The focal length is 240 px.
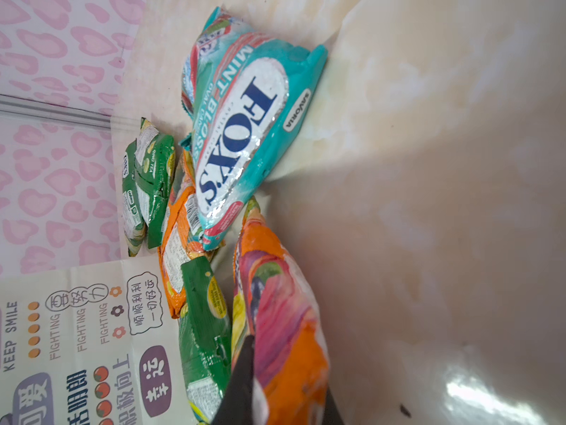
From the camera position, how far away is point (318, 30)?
0.139m

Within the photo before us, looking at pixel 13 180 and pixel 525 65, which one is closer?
pixel 525 65

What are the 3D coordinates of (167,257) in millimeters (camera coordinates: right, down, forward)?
(-125, 46, 252)

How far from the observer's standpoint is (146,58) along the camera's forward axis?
1.261 ft

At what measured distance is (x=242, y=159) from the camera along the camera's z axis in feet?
0.464

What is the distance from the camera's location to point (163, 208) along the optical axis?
0.952 ft

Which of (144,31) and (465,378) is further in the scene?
(144,31)

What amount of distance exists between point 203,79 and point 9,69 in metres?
0.674

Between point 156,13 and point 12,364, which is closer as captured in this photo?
point 12,364

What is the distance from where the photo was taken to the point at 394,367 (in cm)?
11.5

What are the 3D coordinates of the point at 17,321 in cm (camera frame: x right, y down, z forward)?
(-27.9, 10.7, 23.9)

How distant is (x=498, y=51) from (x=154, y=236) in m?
0.332

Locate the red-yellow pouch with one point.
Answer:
(282, 312)

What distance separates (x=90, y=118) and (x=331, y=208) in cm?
85.1

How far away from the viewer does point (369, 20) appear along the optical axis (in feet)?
0.385

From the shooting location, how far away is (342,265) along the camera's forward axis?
0.133m

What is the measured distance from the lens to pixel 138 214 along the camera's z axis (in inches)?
13.71

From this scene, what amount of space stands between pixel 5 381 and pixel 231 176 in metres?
0.300
